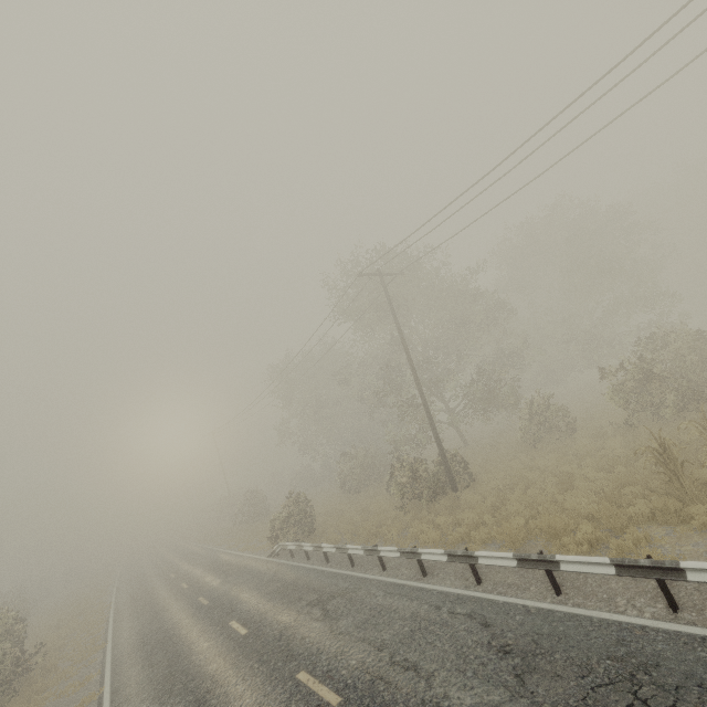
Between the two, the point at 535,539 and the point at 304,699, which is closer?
the point at 304,699

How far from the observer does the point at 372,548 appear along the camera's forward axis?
1170cm

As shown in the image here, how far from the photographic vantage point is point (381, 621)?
28.0 ft

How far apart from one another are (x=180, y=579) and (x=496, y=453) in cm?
2134

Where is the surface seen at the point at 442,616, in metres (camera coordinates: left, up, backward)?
(-1.96, -5.79, -7.77)

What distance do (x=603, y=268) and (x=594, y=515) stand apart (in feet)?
76.8

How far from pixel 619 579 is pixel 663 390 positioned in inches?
426

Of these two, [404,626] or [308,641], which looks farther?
[308,641]

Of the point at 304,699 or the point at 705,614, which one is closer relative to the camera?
the point at 705,614

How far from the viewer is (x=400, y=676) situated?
21.1 feet

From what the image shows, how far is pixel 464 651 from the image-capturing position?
6453 mm

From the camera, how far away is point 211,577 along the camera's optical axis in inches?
780

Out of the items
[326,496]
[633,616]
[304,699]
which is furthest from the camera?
[326,496]

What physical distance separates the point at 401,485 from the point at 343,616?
8.24 metres

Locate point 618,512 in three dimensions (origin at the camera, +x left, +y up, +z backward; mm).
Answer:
(-6473, -3878, -8648)

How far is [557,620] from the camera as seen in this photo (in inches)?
251

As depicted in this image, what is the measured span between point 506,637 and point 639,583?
2.77 meters

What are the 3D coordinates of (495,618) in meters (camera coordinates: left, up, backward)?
(-2.84, -5.29, -7.07)

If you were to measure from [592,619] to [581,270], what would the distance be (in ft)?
98.1

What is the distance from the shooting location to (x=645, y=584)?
660 cm

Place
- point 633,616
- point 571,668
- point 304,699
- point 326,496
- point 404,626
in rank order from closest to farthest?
point 571,668
point 633,616
point 304,699
point 404,626
point 326,496

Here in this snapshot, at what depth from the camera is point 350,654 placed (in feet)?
25.2
